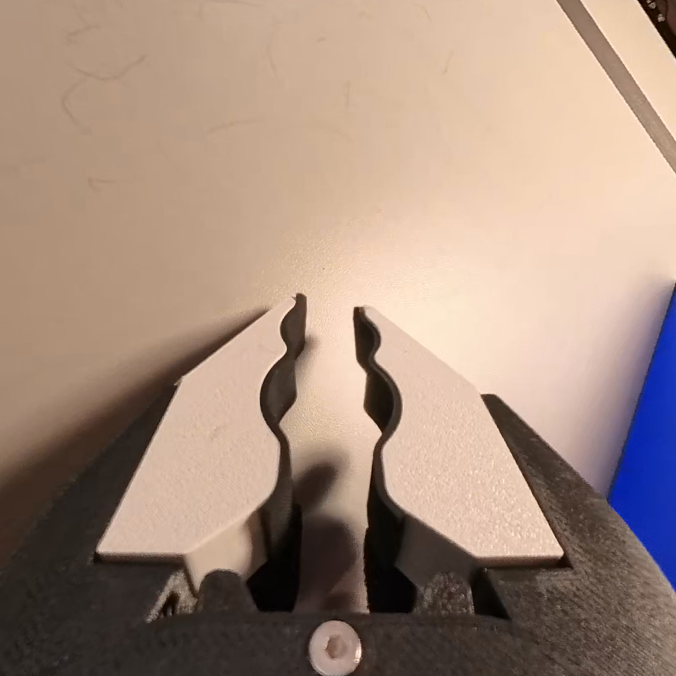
Pixel (360,25) or pixel (290,145): which one is nearer the camera?
1) pixel (290,145)
2) pixel (360,25)
1

What's the camera's distance to pixel (58,256)?
1) 0.126 m
2) 0.251 m
1

Next: depth of pixel (310,4) minus depth of pixel (263,496).
1) 0.259 m
2) 0.141 m
2

Range to pixel (673,312)?
1) 1.059 m
2) 2.003 m
3) 0.296 m
4) 0.560 m
3

